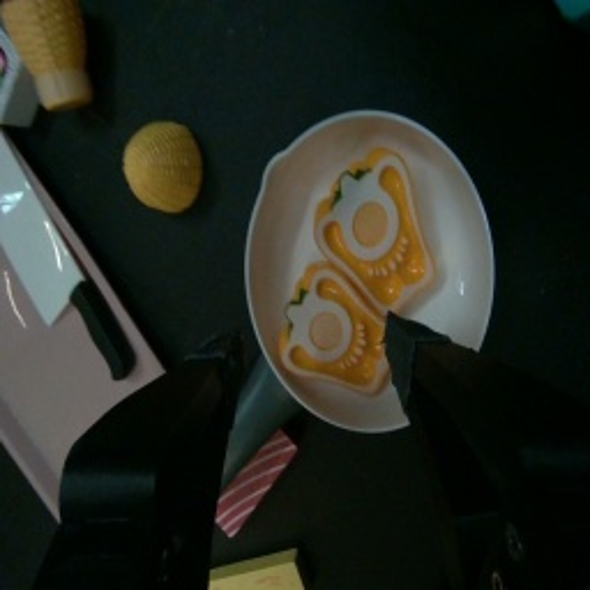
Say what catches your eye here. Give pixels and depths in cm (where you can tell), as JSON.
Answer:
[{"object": "pink board", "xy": [49, 376], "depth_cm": 29.5}, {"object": "knife", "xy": [93, 328]}, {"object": "white plate", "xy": [462, 254]}]

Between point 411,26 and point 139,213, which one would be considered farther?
point 139,213

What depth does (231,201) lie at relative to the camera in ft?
0.747

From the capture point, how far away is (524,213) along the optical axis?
0.600 feet

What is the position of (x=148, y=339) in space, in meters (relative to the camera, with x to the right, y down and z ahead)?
(-0.106, 0.024, 0.262)

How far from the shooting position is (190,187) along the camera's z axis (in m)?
0.217

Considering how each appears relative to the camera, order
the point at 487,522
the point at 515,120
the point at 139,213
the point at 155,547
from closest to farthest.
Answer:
the point at 155,547
the point at 487,522
the point at 515,120
the point at 139,213

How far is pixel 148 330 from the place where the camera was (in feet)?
0.855

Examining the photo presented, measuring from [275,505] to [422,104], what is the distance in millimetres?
213

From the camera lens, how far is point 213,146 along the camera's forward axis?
0.740ft

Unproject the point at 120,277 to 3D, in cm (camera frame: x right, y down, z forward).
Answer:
(-12.6, -1.0, 26.1)

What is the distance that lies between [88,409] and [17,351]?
78mm

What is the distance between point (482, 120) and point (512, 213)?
0.126 feet

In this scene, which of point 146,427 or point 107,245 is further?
point 107,245

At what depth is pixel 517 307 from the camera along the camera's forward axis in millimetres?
190

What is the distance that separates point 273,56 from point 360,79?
0.052 m

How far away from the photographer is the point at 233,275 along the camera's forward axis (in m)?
0.235

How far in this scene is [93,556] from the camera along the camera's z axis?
67 mm
